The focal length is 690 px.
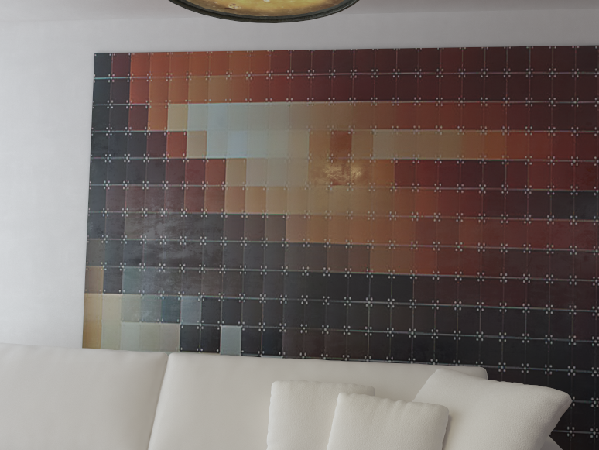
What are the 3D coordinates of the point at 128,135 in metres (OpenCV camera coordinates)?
(-0.91, -0.47, 3.63)

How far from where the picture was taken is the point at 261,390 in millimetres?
2686

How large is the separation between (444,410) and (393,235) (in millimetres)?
1262

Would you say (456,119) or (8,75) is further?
(8,75)

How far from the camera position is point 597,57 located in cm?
336

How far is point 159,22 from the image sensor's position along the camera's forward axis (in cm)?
366

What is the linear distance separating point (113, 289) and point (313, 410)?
1.57m

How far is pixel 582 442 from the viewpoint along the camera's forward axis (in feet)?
10.7

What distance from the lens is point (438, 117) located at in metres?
3.44

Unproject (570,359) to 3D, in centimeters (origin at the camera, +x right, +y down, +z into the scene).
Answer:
(129, 64, 329)

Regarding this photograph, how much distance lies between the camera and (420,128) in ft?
11.3

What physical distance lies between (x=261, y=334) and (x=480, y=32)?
186cm

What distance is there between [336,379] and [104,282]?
1.51m

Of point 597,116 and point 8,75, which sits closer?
point 597,116

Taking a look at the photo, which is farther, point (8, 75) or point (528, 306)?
point (8, 75)

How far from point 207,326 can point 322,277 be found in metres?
0.64

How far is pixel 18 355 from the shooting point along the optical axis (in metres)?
2.88

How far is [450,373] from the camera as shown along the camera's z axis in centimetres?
257

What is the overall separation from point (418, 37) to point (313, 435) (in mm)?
2074

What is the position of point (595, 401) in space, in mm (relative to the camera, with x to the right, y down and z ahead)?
(1400, 835, 3266)

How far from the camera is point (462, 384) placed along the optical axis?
8.11 ft
